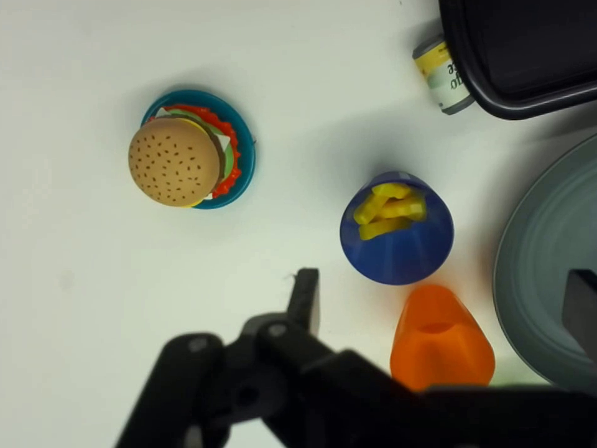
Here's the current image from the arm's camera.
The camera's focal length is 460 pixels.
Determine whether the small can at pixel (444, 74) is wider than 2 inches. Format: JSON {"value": false}
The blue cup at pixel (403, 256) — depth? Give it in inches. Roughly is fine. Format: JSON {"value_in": 14}
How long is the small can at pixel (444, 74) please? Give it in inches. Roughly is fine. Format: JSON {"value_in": 2}
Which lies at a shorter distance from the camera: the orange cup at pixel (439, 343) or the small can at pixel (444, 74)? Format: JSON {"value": "small can"}
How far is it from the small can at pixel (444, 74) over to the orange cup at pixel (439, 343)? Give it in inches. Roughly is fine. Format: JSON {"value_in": 9}
